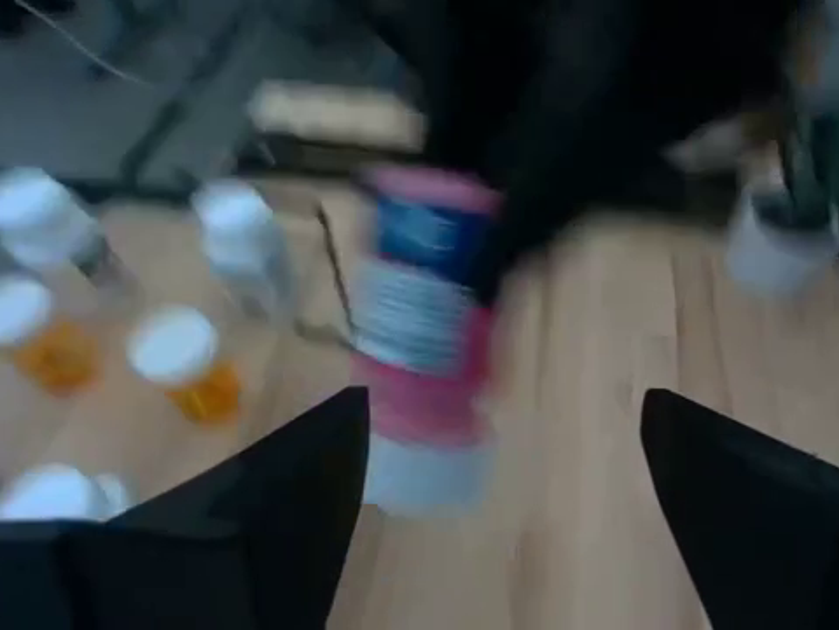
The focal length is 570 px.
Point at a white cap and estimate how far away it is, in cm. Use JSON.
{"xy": [4, 307], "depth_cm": 32.0}
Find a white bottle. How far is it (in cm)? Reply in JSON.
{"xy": [242, 230], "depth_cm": 34.4}
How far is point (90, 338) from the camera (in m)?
0.385
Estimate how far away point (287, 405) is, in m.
0.520
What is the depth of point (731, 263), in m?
0.626
